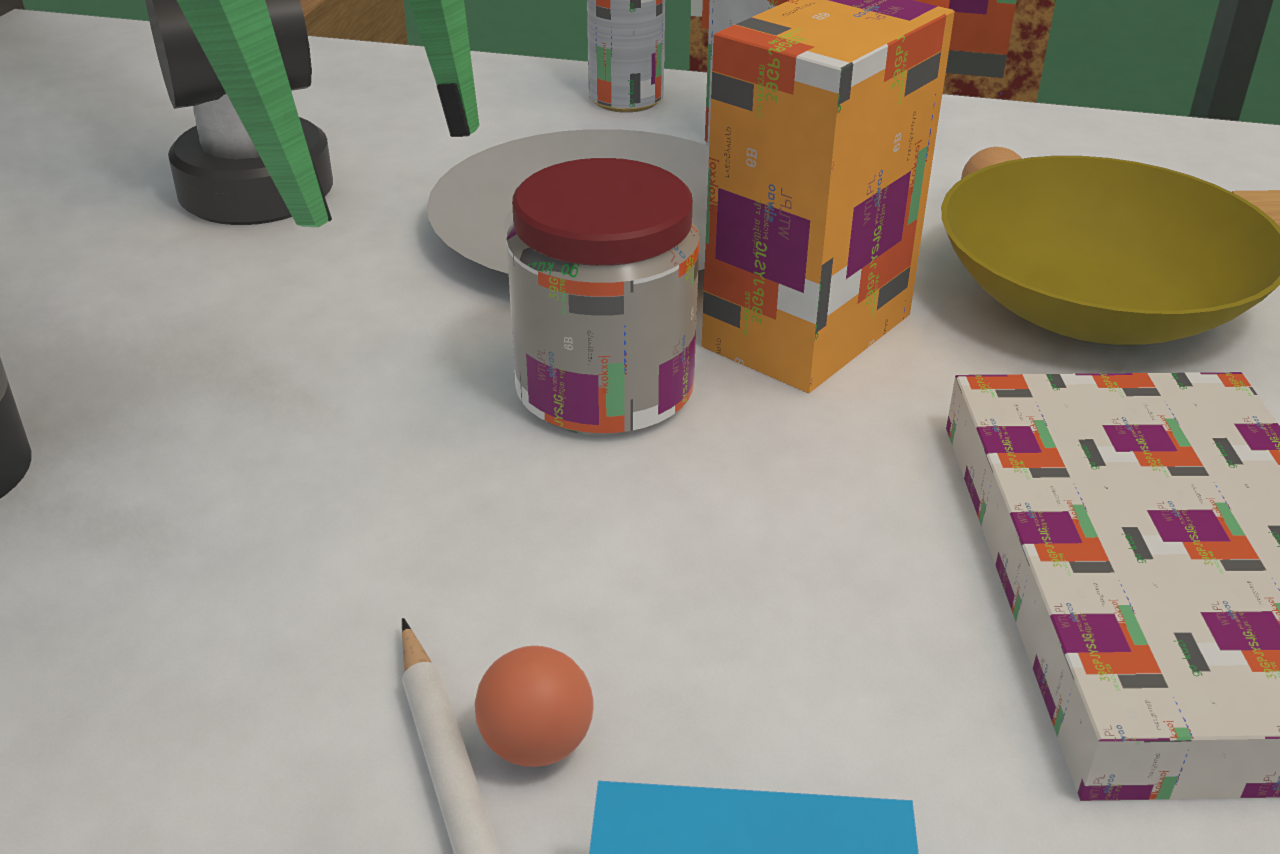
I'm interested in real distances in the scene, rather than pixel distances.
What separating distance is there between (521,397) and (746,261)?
0.410ft

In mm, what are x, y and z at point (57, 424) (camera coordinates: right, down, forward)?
(-273, -1, 617)

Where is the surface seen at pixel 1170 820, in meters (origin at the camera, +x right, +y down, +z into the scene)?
(0.177, 0.131, 0.439)

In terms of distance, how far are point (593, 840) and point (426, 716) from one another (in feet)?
0.315

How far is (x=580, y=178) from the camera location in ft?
1.944

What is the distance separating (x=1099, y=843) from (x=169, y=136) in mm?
728

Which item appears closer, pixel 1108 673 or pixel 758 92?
pixel 1108 673

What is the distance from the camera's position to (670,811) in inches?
15.49

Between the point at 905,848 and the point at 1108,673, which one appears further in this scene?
the point at 1108,673

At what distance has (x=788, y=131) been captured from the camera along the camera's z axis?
0.575 metres

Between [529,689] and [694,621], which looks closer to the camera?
[529,689]

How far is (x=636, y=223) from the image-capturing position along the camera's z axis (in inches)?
21.96

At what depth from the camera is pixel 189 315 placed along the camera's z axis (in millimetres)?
697

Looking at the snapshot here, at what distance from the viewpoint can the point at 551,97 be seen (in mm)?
940

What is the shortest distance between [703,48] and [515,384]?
4.346 ft

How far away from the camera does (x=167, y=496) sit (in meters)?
0.574

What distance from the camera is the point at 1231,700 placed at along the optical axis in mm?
440

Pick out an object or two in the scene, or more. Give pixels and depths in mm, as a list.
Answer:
- box (819, 180): 577 mm
